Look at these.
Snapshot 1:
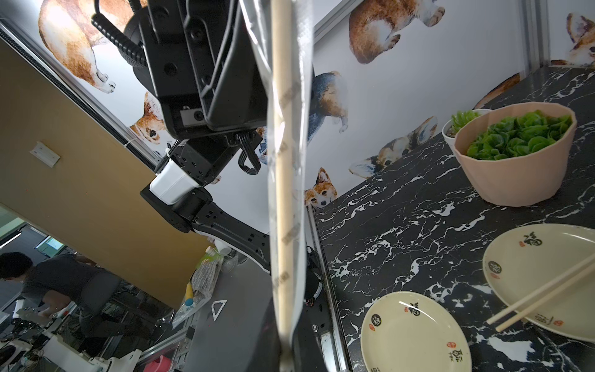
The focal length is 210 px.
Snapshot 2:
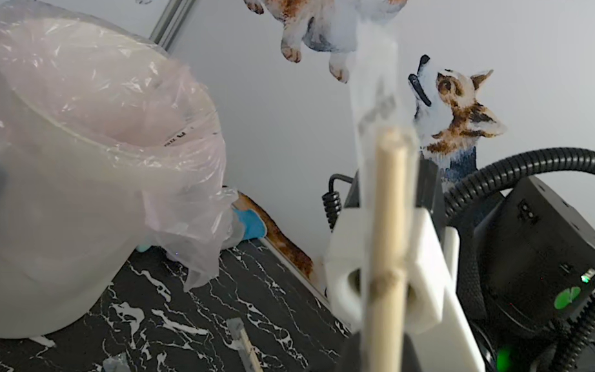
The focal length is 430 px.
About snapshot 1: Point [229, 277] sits 78 cm from the camera.
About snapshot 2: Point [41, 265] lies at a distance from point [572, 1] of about 68 cm.
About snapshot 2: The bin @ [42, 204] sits 36 cm from the camera.
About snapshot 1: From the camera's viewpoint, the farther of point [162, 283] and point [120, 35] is point [162, 283].
